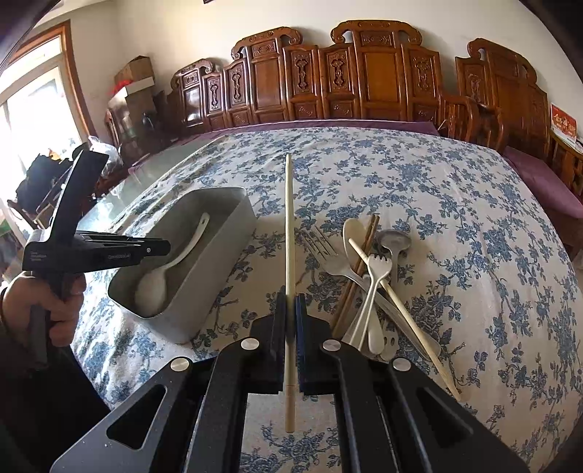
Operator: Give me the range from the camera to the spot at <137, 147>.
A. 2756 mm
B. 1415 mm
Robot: B. 1415 mm
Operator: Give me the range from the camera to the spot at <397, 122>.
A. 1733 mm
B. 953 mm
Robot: B. 953 mm
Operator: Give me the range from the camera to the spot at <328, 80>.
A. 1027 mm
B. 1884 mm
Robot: A. 1027 mm
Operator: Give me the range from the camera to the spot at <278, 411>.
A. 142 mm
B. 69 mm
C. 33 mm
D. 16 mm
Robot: A. 142 mm
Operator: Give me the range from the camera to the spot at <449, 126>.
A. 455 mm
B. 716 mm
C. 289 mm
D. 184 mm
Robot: B. 716 mm
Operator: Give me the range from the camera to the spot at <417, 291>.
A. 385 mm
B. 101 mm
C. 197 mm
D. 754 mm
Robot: C. 197 mm
